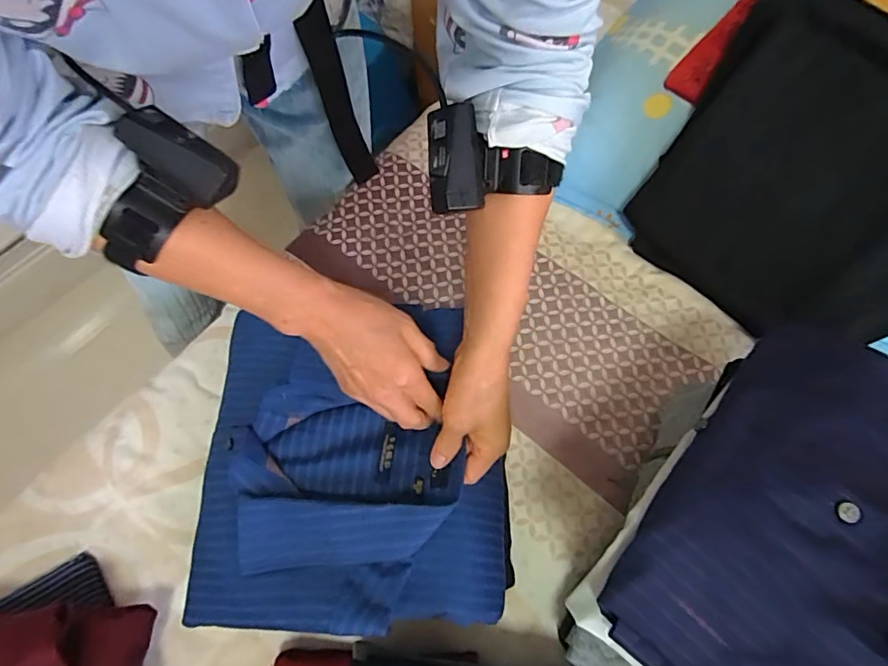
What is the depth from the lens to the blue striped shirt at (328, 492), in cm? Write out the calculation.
Opposite edges: (203, 475), (505, 475)
Real size parallel to the image plane ≈ 26.6 cm
Apparent size = 505 - 203 = 302 px
Focal length ≈ 510 px
Depth = focal length × real size / apparent size = 510 × 26.6 / 302 = 44.9 cm
